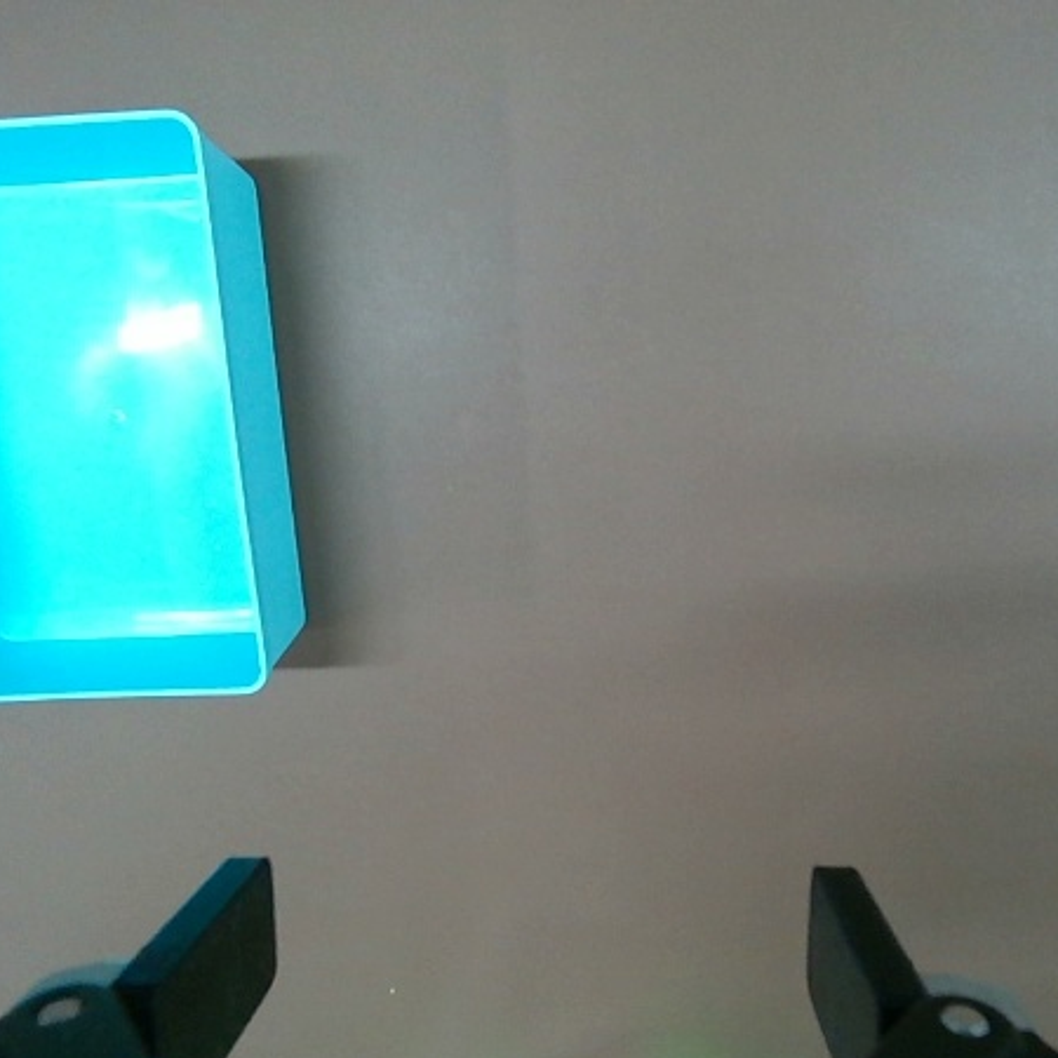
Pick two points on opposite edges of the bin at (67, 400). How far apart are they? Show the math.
Physical span ≈ 32.8 cm
Opposite edges: (47, 119), (79, 696)
Apparent span = √((79 − 47)² + (696 − 119)²) = 578 px
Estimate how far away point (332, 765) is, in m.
0.658
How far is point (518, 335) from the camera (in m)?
0.590
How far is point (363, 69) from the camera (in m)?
0.556
